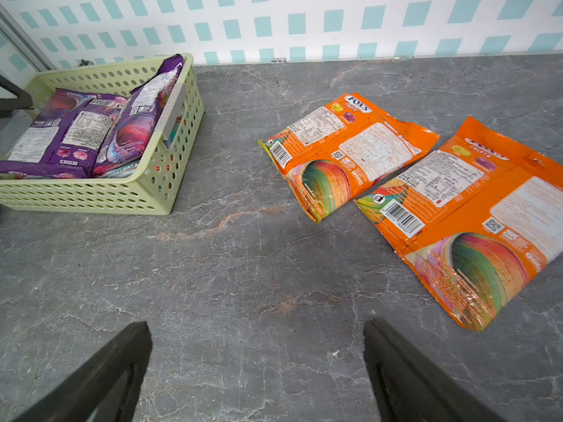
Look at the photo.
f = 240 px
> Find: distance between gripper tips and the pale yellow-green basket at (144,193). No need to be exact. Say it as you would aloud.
twenty-one centimetres
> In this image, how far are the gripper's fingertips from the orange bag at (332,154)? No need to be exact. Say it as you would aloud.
twenty-four centimetres
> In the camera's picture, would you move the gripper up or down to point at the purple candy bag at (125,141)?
up
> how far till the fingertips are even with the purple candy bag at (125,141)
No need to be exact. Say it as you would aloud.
twenty-two centimetres
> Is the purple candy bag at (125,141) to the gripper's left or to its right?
left
